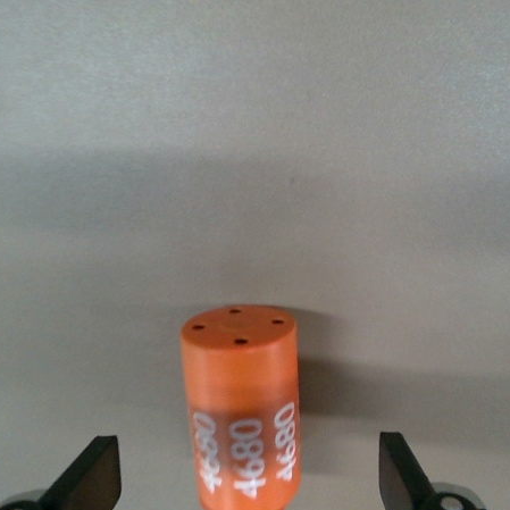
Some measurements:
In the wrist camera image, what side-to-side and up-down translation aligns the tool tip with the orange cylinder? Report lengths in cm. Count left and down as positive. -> [0.3, -0.9]
